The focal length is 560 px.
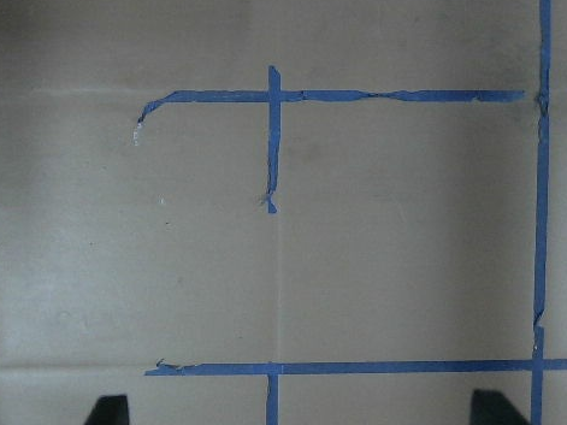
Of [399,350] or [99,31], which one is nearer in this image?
[99,31]

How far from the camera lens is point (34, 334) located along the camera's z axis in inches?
19.03

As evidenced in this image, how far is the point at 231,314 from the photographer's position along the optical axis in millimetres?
496

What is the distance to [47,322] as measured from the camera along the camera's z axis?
0.484 m

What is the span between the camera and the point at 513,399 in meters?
0.522

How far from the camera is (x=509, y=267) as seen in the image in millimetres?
514

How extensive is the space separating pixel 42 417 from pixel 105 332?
0.094 metres

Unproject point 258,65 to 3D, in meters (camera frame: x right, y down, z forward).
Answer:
(-0.022, -0.128, 0.484)

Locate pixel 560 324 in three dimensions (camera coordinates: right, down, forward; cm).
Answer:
(25.0, 10.1, 52.1)

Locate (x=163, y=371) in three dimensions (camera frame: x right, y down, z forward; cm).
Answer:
(-10.7, 14.1, 49.4)

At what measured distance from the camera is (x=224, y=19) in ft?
1.570

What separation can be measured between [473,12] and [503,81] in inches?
2.59

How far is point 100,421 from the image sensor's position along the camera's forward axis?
0.128 meters

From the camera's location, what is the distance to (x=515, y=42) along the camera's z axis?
501 millimetres

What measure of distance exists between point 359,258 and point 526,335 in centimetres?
16.9

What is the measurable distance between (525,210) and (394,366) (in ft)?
0.599

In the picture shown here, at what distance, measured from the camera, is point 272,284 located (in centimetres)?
49.7

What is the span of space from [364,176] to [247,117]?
0.377ft

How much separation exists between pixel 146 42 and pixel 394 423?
40.2 cm
